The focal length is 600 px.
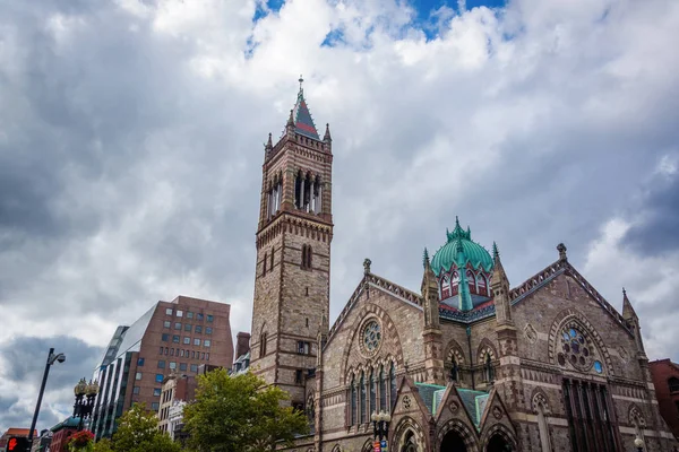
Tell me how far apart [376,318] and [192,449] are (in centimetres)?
1611

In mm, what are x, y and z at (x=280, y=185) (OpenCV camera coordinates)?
(-6714, -4540, 67438)

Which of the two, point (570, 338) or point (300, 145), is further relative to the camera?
point (300, 145)

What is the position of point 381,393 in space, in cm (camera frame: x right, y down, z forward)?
(307, 1215, 4316)

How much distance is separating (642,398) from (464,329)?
1552 cm

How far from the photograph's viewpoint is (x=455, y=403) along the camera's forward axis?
33625 mm

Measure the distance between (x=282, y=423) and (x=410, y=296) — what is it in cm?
1308

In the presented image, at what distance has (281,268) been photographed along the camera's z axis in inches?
2347

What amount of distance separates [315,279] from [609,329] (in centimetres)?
2803

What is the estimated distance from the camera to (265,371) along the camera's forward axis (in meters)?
56.5

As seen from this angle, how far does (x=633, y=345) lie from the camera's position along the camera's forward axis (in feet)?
154

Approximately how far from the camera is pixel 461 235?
59.7 metres

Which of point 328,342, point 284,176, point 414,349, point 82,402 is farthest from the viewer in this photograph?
point 284,176

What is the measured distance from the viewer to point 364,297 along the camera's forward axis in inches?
1896

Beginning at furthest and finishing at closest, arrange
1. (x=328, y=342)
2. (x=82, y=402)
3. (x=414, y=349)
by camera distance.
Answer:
(x=328, y=342) > (x=414, y=349) > (x=82, y=402)

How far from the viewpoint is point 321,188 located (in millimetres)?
67750

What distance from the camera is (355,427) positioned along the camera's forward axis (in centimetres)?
4341

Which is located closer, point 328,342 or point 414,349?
point 414,349

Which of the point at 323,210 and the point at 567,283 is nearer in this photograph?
the point at 567,283

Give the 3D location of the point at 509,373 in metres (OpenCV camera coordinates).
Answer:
(10.69, 9.27, 37.44)

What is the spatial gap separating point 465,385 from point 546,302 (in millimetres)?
8768

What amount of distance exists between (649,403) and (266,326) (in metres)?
34.0

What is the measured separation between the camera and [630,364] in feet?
150
